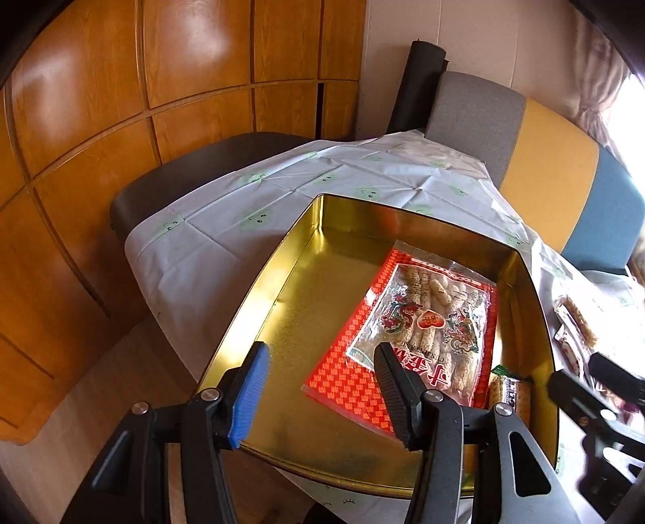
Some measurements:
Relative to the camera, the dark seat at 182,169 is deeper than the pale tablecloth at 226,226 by 6.5 in.
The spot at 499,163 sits 27.0 in from the camera.
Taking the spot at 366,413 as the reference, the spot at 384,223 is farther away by 5.0 in.
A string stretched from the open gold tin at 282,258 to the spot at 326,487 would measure 8.1 in.
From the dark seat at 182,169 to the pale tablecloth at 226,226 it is 12.9 in.
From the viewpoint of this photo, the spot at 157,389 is 24.6 in away.
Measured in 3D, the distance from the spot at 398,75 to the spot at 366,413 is 57.2 in.
